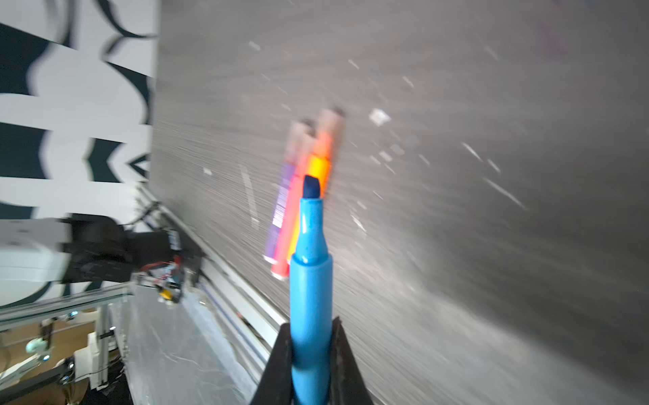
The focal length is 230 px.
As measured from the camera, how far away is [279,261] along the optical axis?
0.728ft

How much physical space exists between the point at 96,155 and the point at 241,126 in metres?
0.500

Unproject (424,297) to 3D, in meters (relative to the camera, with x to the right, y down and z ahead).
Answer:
(0.074, 0.058, 0.149)

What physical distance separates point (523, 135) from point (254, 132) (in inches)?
9.46

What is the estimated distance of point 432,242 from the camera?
145 millimetres

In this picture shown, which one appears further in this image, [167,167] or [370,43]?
[167,167]

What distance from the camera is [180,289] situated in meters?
0.401

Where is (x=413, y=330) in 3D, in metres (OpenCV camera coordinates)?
(0.069, 0.080, 0.154)

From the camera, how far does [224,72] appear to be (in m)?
0.316

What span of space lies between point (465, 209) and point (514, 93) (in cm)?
6.2

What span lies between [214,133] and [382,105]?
0.855 feet

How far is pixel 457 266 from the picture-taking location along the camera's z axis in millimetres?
137

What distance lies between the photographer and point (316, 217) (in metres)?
0.073

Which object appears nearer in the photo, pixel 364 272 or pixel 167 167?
pixel 364 272

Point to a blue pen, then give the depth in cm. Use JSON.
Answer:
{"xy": [311, 280], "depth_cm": 7.2}

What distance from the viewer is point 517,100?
0.119 metres

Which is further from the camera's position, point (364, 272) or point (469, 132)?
point (364, 272)

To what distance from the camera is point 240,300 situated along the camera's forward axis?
290 millimetres
